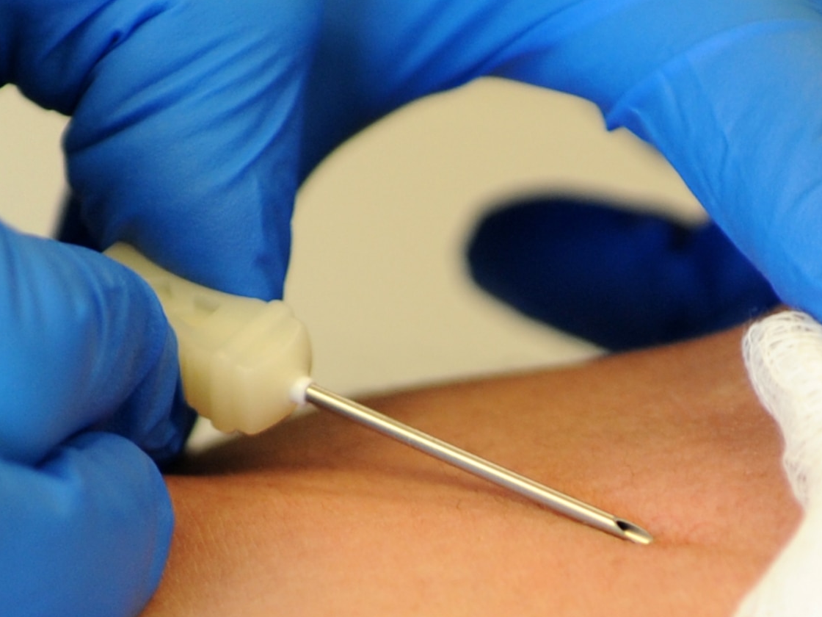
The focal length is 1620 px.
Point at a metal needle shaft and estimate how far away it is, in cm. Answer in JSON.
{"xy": [474, 464], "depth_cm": 13.6}
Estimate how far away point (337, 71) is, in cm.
16.8
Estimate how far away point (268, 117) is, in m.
0.153
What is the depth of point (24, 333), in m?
0.115
